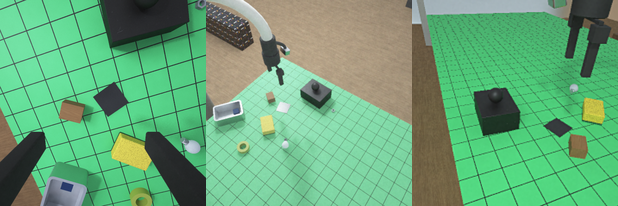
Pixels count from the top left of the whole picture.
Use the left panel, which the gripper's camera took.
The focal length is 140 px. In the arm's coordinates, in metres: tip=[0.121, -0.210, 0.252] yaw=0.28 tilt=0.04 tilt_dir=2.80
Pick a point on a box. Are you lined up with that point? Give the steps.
Box: pixel (141, 21)
Spot straight below the gripper: (97, 98)
Offset right in the picture ≈ 0.073 m
Offset up in the picture ≈ 0.145 m
Picture right, in the arm's axes = (cos(yaw), sin(yaw)) = (cos(0.28), sin(0.28)) = (0.961, 0.276)
Picture up, in the arm's axes = (-sin(yaw), cos(yaw)) = (-0.276, 0.961)
Move = offset right × picture right + offset up × picture up = 0.073 × (0.961, 0.276) + 0.145 × (-0.276, 0.961) = (0.030, 0.159) m
Goal = tip + move = (0.121, -0.210) + (0.030, 0.159) = (0.151, -0.051) m
Distance to move = √(0.030² + 0.159²) = 0.162 m
Lined up (within 0.02 m)? 0.162 ≥ 0.02, so no
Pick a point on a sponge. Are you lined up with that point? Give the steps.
Sponge: pixel (130, 151)
Spot straight below the gripper: (97, 98)
Offset right in the picture ≈ 0.077 m
Offset up in the picture ≈ -0.118 m
Picture right, in the arm's axes = (cos(yaw), sin(yaw)) = (cos(0.28), sin(0.28)) = (0.961, 0.276)
Picture up, in the arm's axes = (-sin(yaw), cos(yaw)) = (-0.276, 0.961)
Move = offset right × picture right + offset up × picture up = 0.077 × (0.961, 0.276) + (-0.118) × (-0.276, 0.961) = (0.107, -0.092) m
Goal = tip + move = (0.121, -0.210) + (0.107, -0.092) = (0.228, -0.302) m
Distance to move = √(0.107² + (-0.092)²) = 0.141 m
Lined up (within 0.02 m)? 0.141 ≥ 0.02, so no
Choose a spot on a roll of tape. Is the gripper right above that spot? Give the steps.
Roll of tape: pixel (140, 193)
Spot straight below the gripper: (97, 98)
Offset right in the picture ≈ 0.114 m
Offset up in the picture ≈ -0.251 m
Picture right, in the arm's axes = (cos(yaw), sin(yaw)) = (cos(0.28), sin(0.28)) = (0.961, 0.276)
Picture up, in the arm's axes = (-sin(yaw), cos(yaw)) = (-0.276, 0.961)
Move = offset right × picture right + offset up × picture up = 0.114 × (0.961, 0.276) + (-0.251) × (-0.276, 0.961) = (0.179, -0.210) m
Goal = tip + move = (0.121, -0.210) + (0.179, -0.210) = (0.300, -0.420) m
Distance to move = √(0.179² + (-0.210)²) = 0.276 m
Lined up (within 0.02 m)? 0.276 ≥ 0.02, so no
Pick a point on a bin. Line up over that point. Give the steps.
Bin: pixel (68, 177)
Spot straight below the gripper: (97, 98)
Offset right in the picture ≈ -0.068 m
Offset up in the picture ≈ -0.183 m
Picture right, in the arm's axes = (cos(yaw), sin(yaw)) = (cos(0.28), sin(0.28)) = (0.961, 0.276)
Picture up, in the arm's axes = (-sin(yaw), cos(yaw)) = (-0.276, 0.961)
Move = offset right × picture right + offset up × picture up = -0.068 × (0.961, 0.276) + (-0.183) × (-0.276, 0.961) = (-0.015, -0.195) m
Goal = tip + move = (0.121, -0.210) + (-0.015, -0.195) = (0.106, -0.405) m
Distance to move = √((-0.015)² + (-0.195)²) = 0.196 m
Lined up to begin with (within 0.02 m)? 0.196 ≥ 0.02, so no
